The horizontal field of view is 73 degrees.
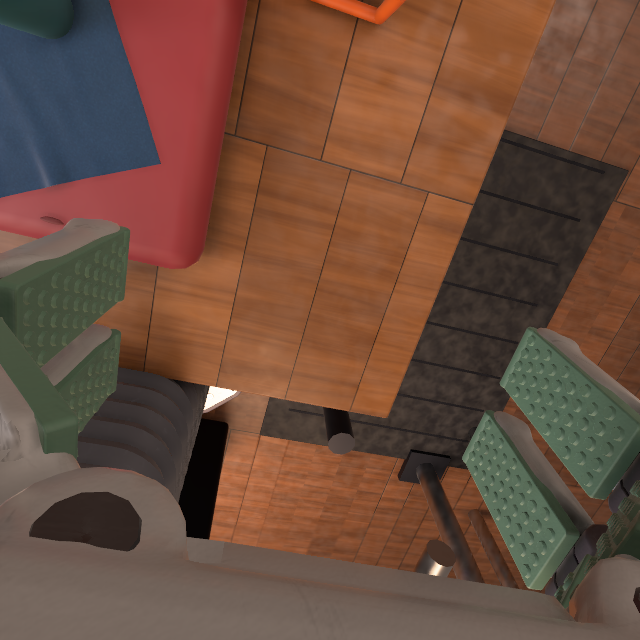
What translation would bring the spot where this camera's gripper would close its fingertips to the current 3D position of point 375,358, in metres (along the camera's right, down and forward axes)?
(0.096, 0.055, 0.614)

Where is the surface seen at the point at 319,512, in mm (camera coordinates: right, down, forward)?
(-2, 867, 1954)

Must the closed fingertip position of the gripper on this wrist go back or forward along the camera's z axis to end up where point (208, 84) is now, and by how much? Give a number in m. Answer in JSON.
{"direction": "forward", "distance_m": 0.365}

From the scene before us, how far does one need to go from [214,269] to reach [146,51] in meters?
0.28

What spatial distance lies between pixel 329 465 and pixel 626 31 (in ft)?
5.86

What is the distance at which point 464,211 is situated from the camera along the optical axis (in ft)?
2.13

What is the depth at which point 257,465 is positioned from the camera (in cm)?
181.4

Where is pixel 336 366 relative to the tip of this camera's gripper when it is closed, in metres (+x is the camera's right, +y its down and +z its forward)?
(0.029, 0.069, 0.614)

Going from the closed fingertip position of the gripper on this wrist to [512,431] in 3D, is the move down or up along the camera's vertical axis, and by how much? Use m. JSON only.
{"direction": "down", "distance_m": 0.022}

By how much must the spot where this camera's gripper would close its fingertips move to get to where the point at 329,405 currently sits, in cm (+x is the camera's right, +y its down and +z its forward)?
(1.8, 14.2, 64.6)

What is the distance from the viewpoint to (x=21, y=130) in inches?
19.42

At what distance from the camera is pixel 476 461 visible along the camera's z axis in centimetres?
13.6

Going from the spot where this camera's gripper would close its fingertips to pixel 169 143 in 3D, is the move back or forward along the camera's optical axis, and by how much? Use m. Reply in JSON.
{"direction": "forward", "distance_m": 0.383}

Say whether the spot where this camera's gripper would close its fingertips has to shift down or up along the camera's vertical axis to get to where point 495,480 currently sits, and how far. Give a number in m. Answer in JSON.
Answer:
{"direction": "down", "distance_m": 0.035}

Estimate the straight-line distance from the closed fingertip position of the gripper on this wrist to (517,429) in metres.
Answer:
0.06

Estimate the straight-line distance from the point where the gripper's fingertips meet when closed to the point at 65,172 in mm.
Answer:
522

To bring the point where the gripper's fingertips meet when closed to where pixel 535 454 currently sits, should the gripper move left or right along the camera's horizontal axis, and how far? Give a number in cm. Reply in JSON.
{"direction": "right", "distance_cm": 6.0}

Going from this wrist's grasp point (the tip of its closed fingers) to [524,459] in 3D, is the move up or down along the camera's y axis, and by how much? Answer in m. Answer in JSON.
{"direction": "down", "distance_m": 0.027}

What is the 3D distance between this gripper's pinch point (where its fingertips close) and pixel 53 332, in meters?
0.07

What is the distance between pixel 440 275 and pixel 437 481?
131.6 centimetres
